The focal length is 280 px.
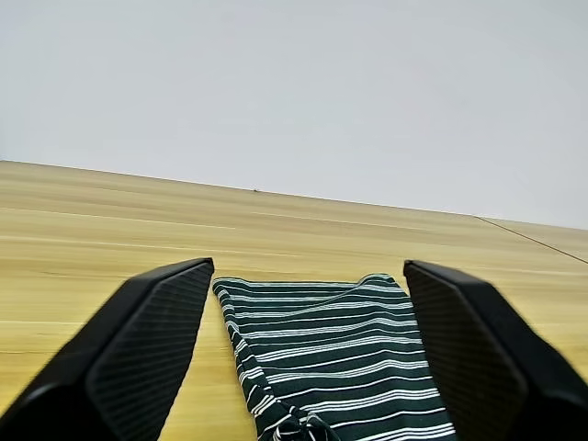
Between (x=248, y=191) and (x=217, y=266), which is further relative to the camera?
(x=248, y=191)

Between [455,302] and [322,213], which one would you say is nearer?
[455,302]

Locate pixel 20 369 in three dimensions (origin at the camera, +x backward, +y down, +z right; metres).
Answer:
(-0.228, 0.110, -0.233)

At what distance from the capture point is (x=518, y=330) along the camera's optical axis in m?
0.055

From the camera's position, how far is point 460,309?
0.064 m

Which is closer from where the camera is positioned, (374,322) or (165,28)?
(374,322)

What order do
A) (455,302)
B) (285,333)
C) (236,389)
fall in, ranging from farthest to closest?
(285,333), (236,389), (455,302)

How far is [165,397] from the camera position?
70 mm

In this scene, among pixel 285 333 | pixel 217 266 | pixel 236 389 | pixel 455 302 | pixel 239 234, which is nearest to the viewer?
pixel 455 302

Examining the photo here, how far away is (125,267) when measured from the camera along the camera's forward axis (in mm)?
376

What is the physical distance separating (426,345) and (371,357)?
0.228 m

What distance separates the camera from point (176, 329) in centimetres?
7.5

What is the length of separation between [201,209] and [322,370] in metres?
0.473

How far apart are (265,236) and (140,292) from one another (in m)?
0.489

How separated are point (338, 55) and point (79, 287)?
73.5cm

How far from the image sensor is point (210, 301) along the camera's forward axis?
1.150 feet

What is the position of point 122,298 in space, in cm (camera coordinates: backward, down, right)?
(-6.3, 1.3, -4.0)

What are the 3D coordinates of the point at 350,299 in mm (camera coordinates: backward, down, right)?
(-378, 83, 71)

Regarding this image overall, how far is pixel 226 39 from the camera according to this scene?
0.660 meters

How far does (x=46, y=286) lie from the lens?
1.033 ft

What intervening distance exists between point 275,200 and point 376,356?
0.567 m

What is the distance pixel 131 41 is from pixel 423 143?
2.640 ft

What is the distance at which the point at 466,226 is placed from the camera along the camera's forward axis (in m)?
0.887
